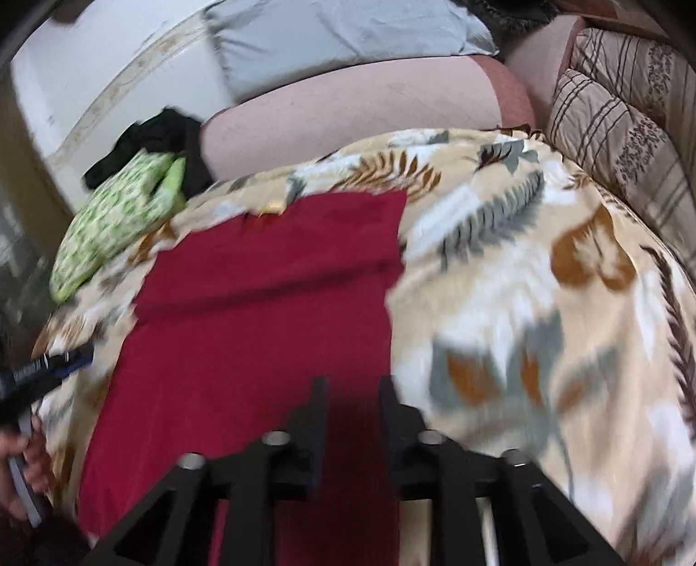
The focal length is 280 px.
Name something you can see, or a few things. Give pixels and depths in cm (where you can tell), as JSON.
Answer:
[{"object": "blanket", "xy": [551, 286], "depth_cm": 20.6}, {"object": "striped quilt", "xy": [628, 126]}, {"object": "garment", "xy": [263, 318], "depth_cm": 25.5}]

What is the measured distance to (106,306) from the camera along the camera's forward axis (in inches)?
16.29

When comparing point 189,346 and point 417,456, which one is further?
point 189,346

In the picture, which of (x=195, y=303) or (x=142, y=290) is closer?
(x=195, y=303)

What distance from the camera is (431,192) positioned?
35.8 cm

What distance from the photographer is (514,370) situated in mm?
170

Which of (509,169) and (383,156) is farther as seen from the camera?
(383,156)

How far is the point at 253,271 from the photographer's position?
319mm

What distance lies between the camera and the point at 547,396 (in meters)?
0.146

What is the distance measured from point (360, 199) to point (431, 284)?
177 mm

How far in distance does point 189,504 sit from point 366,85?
0.611m

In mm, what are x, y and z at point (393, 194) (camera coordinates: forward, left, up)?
(354, -59, 116)

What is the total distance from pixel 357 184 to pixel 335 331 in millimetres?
273

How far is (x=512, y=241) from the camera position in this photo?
258 mm

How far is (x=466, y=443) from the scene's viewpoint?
0.479ft

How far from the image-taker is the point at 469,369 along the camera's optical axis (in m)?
0.183

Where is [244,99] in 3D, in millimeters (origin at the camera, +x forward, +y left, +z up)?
(560, 252, 461)

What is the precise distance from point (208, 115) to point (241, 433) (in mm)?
882
